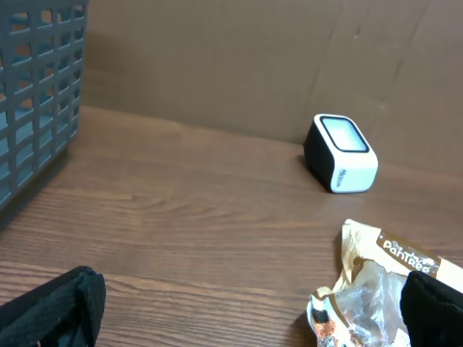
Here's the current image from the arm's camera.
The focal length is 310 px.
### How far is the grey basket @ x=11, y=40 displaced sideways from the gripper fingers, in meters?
From here, 0.170 m to the left.

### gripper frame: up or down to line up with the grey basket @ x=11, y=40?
It's up.

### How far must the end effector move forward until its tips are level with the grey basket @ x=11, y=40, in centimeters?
The grey basket @ x=11, y=40: 17.0 cm.

